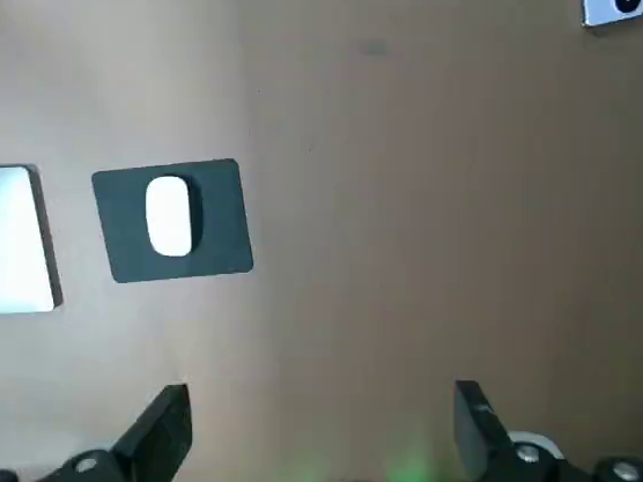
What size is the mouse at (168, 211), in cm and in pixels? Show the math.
Actual size: about 11.2 cm
Opposite edges: (168, 176), (168, 256)
Apparent size = 256 - 176 = 80 px
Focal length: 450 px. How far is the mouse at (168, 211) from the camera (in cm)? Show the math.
Depth = focal length * actual size / apparent size = 450 * 11.2 / 80 = 63.0 cm
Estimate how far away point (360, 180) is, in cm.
62.3
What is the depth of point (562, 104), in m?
0.599
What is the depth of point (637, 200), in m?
0.626
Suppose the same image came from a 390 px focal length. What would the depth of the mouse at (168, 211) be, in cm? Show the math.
Depth = focal length * actual size / apparent size = 390 * 11.2 / 80 = 54.6 cm
